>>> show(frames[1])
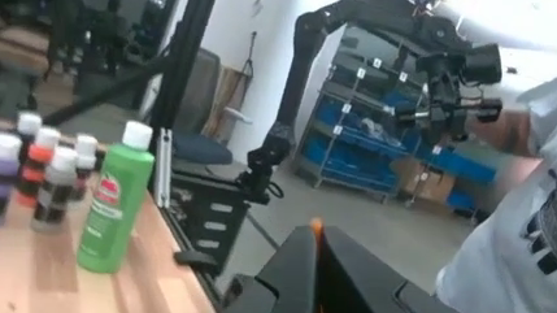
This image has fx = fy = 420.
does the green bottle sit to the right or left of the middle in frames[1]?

Left

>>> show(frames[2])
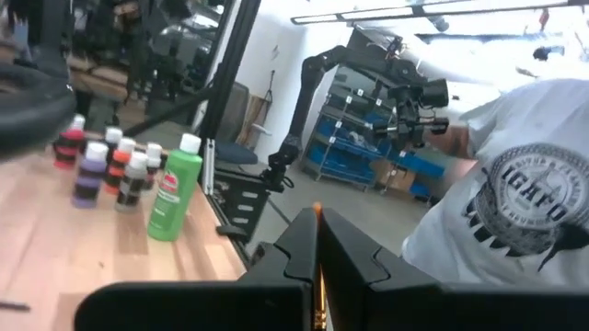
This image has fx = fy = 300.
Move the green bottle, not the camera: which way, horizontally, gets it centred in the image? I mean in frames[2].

Right

